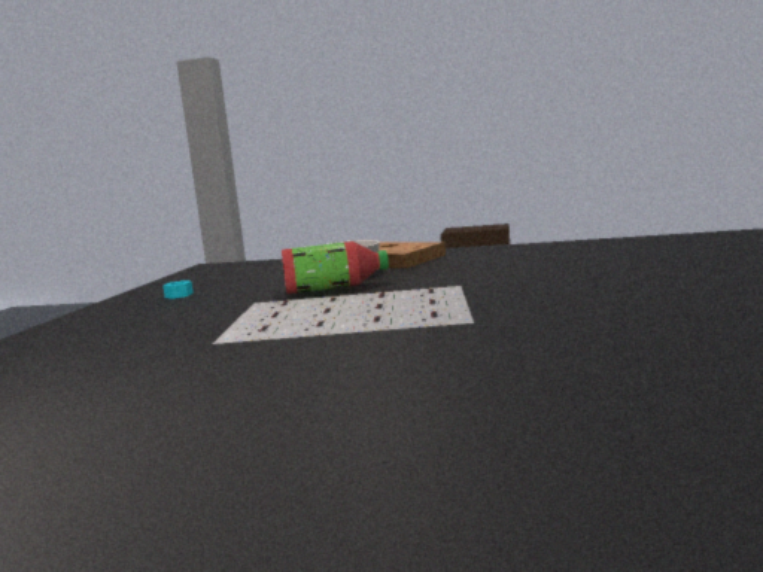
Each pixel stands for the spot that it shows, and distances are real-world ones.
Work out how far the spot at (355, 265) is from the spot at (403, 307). 6 inches.
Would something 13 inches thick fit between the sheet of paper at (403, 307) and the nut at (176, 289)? No.
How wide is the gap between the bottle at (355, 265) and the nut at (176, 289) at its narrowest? 6 inches.
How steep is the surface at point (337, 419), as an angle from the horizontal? 0 degrees.
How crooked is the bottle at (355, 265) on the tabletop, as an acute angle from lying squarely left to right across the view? 10 degrees.
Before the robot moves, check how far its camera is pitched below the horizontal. 11 degrees.
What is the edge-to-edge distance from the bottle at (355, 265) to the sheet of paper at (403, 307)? 1 inch.
